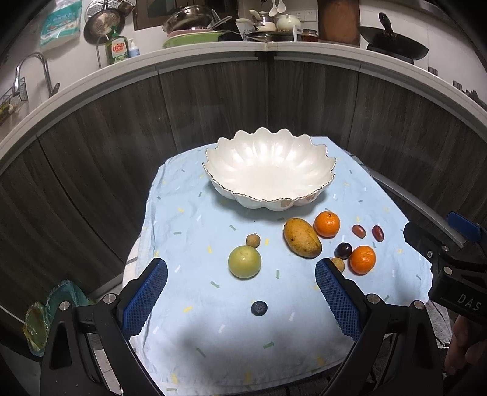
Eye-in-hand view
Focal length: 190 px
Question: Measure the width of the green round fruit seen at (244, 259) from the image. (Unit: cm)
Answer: Around 4.6 cm.

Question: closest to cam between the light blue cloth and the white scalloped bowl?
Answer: The light blue cloth.

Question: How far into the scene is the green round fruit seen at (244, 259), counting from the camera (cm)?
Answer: Around 24.3 cm.

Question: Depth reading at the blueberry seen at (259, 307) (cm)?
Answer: Around 21.8 cm.

